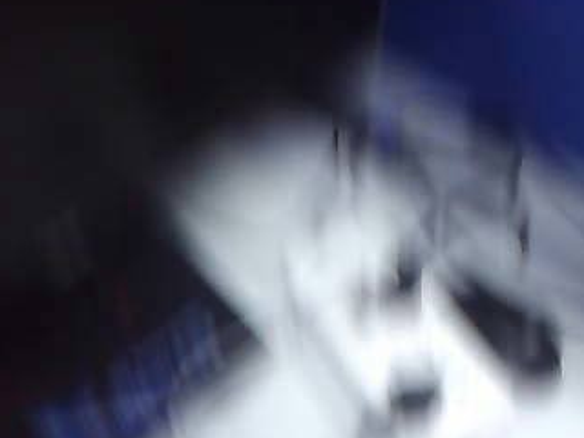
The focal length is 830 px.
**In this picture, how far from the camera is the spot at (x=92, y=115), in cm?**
47.4

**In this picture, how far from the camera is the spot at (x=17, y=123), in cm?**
43.5

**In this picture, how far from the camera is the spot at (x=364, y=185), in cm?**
79.8

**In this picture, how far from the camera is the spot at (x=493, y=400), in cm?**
60.3

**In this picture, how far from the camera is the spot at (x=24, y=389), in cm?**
62.4

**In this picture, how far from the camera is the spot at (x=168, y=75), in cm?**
50.3

